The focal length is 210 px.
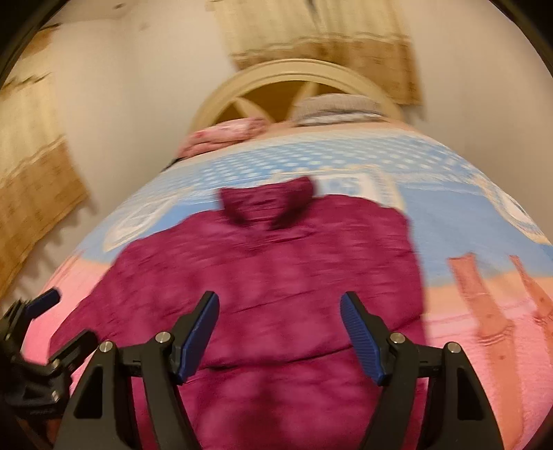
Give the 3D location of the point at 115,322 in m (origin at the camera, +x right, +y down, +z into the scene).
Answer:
(-0.270, 0.137, 0.255)

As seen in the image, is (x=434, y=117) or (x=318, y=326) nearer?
(x=318, y=326)

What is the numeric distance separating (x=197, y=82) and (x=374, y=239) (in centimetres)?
203.9

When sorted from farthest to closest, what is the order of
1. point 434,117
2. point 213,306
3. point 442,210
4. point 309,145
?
point 434,117 → point 309,145 → point 442,210 → point 213,306

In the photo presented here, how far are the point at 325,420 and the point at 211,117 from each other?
78.98 inches

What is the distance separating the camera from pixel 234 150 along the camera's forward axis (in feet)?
3.470

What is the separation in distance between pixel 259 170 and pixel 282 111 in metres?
1.125

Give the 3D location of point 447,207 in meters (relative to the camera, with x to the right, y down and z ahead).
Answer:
(0.327, -0.062, 0.313)

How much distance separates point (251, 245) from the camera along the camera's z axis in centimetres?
33.3

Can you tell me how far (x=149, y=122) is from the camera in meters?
1.722

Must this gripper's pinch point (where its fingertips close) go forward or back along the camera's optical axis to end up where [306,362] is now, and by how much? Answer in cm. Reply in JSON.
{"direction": "forward", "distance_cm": 4.0}

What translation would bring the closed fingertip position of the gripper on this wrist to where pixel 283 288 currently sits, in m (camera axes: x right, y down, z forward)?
(0.004, 0.020, 0.113)

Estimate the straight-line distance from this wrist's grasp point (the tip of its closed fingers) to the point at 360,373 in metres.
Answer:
0.103

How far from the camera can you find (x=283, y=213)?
12.83 inches

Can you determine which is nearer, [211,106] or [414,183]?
[414,183]

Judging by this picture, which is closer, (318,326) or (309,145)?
(318,326)

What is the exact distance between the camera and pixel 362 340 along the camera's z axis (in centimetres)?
8.0

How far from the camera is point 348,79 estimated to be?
46.64 inches

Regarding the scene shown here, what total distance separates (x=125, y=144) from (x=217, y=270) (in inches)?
85.47

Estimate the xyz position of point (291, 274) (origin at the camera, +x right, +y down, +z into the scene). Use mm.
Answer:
(15, 43, 254)

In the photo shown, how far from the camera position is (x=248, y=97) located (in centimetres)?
143.5

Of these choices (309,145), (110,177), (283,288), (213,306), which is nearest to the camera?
(213,306)

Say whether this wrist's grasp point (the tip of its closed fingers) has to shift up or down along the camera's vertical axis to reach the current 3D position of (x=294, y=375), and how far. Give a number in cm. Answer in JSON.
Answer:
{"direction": "down", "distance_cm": 8.3}

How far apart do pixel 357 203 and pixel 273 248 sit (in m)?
0.164

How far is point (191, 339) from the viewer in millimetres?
74

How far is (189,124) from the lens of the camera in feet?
5.571

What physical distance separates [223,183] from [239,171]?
0.087 meters
